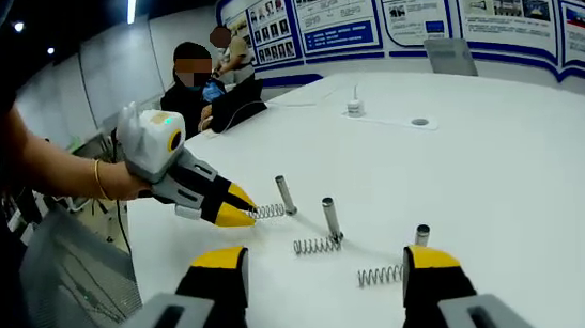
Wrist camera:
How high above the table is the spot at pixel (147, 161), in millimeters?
144
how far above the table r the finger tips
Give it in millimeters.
93
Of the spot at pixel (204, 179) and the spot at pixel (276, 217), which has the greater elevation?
spot at pixel (204, 179)
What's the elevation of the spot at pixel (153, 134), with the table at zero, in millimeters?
166
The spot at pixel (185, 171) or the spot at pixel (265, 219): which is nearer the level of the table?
spot at pixel (265, 219)
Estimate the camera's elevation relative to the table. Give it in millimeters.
202
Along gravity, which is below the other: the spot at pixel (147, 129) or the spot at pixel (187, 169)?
spot at pixel (187, 169)
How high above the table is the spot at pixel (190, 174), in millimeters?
92
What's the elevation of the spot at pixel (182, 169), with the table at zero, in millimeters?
103
